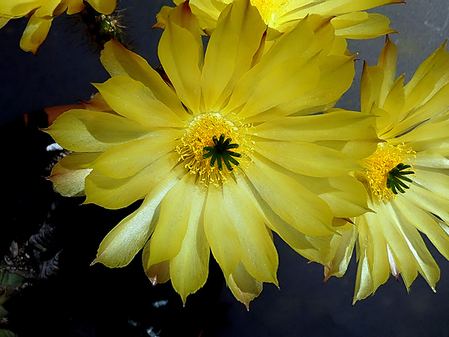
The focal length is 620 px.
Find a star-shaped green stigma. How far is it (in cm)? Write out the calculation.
Position in the image: (221, 153)
Endpoints: (206, 146), (239, 164)
Apparent size = √((239 - 206)² + (164 - 146)²) = 38 px
True size ≈ 1.1 cm
Depth = focal length · true size / apparent size = 620 · 1.1 / 38 = 17.9 cm
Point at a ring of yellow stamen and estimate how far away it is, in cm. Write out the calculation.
Position in the image: (206, 140)
Endpoints: (184, 164), (247, 127)
Apparent size = √((247 - 184)² + (164 - 127)²) = 73 px
True size ≈ 2.2 cm
Depth = focal length · true size / apparent size = 620 · 2.2 / 73 = 18.7 cm
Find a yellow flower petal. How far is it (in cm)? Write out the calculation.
Position in the image: (325, 131)
Endpoints: (249, 130), (376, 135)
Apparent size = √((376 - 249)² + (135 - 130)²) = 127 px
True size ≈ 3.5 cm
Depth = focal length · true size / apparent size = 620 · 3.5 / 127 = 17.1 cm
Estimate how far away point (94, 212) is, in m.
0.236
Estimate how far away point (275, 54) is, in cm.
16.3
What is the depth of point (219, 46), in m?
0.162
